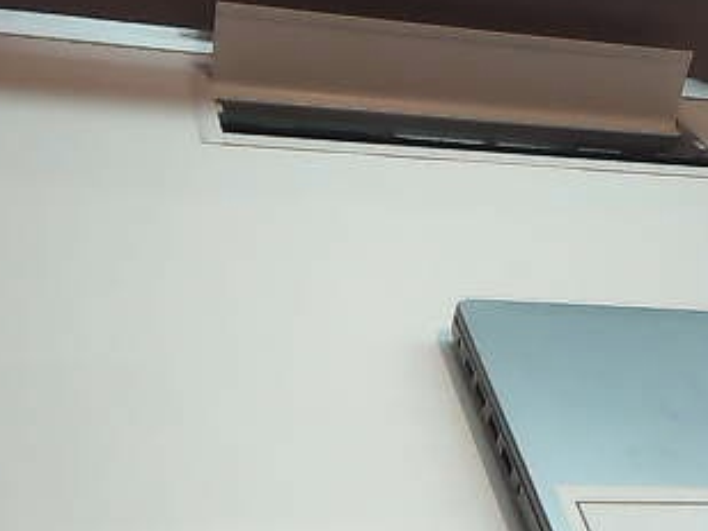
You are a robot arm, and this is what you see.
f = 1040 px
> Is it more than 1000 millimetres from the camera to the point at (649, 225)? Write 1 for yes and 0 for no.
0
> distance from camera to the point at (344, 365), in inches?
18.7 inches.
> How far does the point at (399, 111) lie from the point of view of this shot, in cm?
75.5 centimetres.
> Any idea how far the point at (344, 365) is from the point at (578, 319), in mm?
117 millimetres.
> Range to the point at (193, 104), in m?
0.707 metres.
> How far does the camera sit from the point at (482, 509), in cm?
40.5 centimetres.
